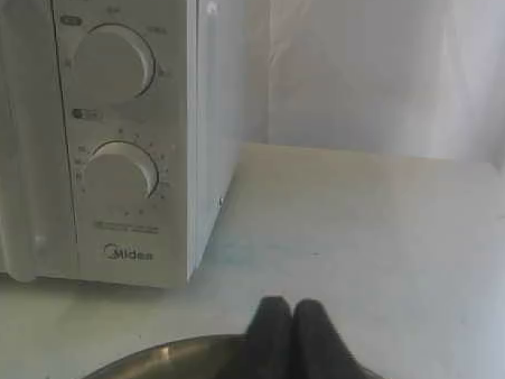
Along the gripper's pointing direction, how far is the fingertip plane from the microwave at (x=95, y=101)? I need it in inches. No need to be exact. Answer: 10 inches.
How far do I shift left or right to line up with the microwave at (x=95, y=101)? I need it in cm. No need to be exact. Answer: 12 centimeters to the left.
